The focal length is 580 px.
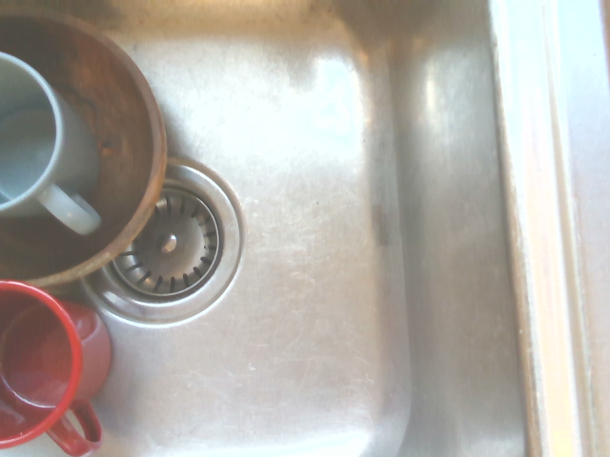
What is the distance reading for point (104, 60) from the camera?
0.372m

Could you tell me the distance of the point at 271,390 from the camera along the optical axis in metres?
0.402

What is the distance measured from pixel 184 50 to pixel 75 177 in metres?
0.126

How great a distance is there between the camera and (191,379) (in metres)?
0.403

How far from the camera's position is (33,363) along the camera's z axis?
37.8cm

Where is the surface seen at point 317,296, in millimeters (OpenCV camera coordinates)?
(8, 52, 407)

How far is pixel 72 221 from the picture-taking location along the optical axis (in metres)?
0.335

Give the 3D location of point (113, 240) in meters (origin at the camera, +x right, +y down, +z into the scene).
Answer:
(-0.128, 0.012, 0.386)

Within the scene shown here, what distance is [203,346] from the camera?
0.404m

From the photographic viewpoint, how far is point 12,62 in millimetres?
322

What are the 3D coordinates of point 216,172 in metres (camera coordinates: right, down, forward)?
(-0.064, -0.036, 0.412)

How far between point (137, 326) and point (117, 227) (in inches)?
2.83

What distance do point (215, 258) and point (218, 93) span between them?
118mm

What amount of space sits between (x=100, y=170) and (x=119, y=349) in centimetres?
12.4

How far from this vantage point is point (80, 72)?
0.388 metres

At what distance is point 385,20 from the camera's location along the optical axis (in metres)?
0.389

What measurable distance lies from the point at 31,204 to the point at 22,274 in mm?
73
